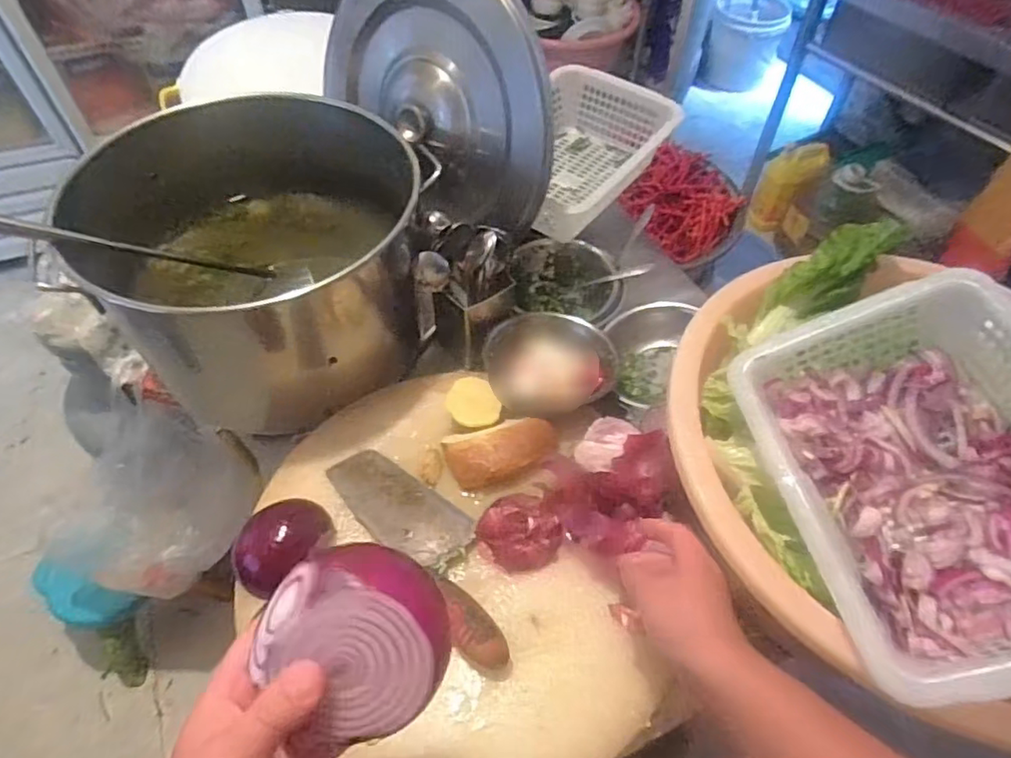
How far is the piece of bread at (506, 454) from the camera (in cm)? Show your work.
Endpoints: (446, 466), (558, 436)
Real size ≈ 11.7 cm
Size in the image = √((558 − 446)² + (466 − 436)²) = 116 px
Focal length ≈ 590 px
Depth = focal length × real size ÷ size in the image = 590 × 11.7 ÷ 116 = 59.5 cm
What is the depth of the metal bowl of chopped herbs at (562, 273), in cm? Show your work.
Endpoints: (514, 284), (624, 284)
Real size ≈ 14.0 cm
Size in the image = 624 − 514 = 110 px
Depth = focal length × real size ÷ size in the image = 590 × 14.0 ÷ 110 = 75.1 cm
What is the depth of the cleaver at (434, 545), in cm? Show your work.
Endpoints: (348, 456), (507, 666)
Real size ≈ 24.0 cm
Size in the image = √((507 − 348)² + (666 − 456)²) = 263 px
Depth = focal length × real size ÷ size in the image = 590 × 24.0 ÷ 263 = 53.8 cm
